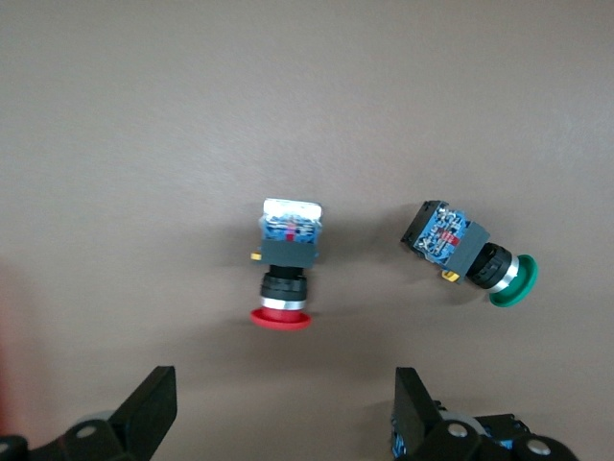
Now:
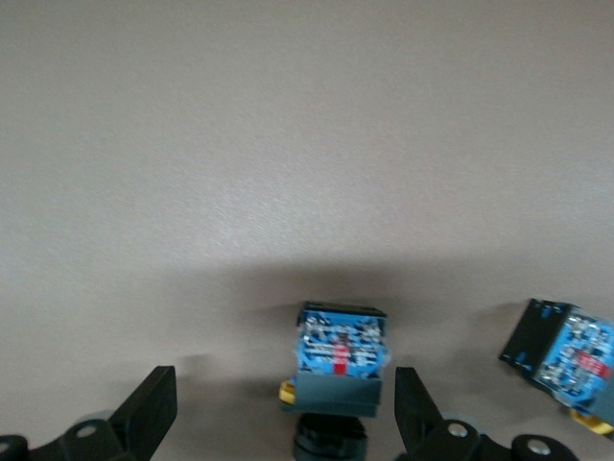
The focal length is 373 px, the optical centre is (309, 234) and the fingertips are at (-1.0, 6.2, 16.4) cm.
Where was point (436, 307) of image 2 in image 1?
[360, 205]
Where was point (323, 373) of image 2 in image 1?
[279, 239]
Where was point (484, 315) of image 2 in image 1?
[392, 212]
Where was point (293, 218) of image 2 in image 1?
[261, 141]
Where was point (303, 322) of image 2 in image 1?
[266, 208]
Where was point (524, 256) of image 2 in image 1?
[422, 171]
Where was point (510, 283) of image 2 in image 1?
[411, 190]
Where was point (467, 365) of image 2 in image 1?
[380, 245]
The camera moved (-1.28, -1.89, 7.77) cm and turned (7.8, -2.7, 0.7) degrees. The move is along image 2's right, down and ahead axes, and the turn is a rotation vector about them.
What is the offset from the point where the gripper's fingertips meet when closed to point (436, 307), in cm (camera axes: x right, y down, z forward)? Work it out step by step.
Same point in image 1: (360, 205)
Lens distortion: small
Without the rotation = (360, 205) rotated by (-7.8, 2.7, -0.7) degrees = (378, 255)
Parallax in x = 378 - 436 = -58 px
Pixels from centre = 378 - 309 = 69 px
Depth = (focal length · move right - pixels from centre · move ahead) / parallax = (373 · (-1.28) - 69 · 7.77) / (-58) = (-477.44 - 536.13) / (-58) = -1013.57 / (-58) = 17.5 cm
Right of the camera = (x - centre x) · depth / focal length = (436 - 309) · 17.5 / 373 = 6.0 cm
Down from the camera = (y - centre y) · depth / focal length = (307 - 234) · 17.5 / 373 = 3.4 cm
From the fingertips = (right, down, depth) - fingertips = (6.0, 3.4, 17.5) - (-1.0, 6.2, 16.4) = (7.0, -2.8, 1.1) cm
Between the fingers? no
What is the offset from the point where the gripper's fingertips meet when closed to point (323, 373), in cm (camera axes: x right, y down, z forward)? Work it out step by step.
Same point in image 1: (279, 239)
Lens distortion: small
Without the rotation = (279, 239) rotated by (-7.8, 2.7, -0.7) degrees = (297, 290)
Parallax in y = 290 - 373 = -83 px
Pixels from centre = 290 - 234 = 56 px
Depth = (focal length · move down - pixels from centre · move ahead) / parallax = (373 · (-1.89) - 56 · 7.77) / (-83) = (-704.97 - 435.12) / (-83) = -1140.09 / (-83) = 13.7 cm
Right of the camera = (x - centre x) · depth / focal length = (323 - 309) · 13.7 / 373 = 0.5 cm
Down from the camera = (y - centre y) · depth / focal length = (373 - 234) · 13.7 / 373 = 5.1 cm
From the fingertips = (right, down, depth) - fingertips = (0.5, 5.1, 13.7) - (-1.0, 6.2, 16.4) = (1.5, -1.1, -2.7) cm
Between the fingers? maybe
